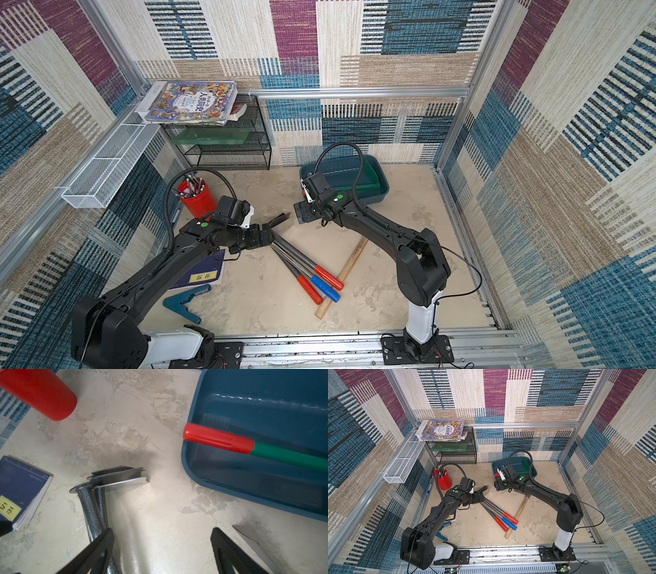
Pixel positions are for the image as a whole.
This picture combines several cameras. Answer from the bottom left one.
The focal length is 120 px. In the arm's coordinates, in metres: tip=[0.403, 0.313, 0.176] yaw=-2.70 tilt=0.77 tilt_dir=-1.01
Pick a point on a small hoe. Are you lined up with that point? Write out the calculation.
Small hoe: at (248, 447)
Spot straight below the gripper: (171, 519)
Error right in the picture ≈ 0.129 m
Error up in the picture ≈ 0.108 m
Picture right, in the arm's axes = (cos(yaw), sin(yaw)) = (cos(-2.70), sin(-2.70)) = (-0.904, -0.427)
Picture up, in the arm's axes = (-sin(yaw), cos(yaw)) = (0.427, -0.904)
Move = error right * picture right + error up * picture up = 0.129 * (-0.904, -0.427) + 0.108 * (0.427, -0.904) = (-0.071, -0.153) m
Target = tip + move = (0.403, 0.313) + (-0.071, -0.153) = (0.332, 0.160) m
Length of the move = sqrt((-0.071)^2 + (-0.153)^2) = 0.169 m
Lined up (within 0.02 m)? 0.169 >= 0.02, so no
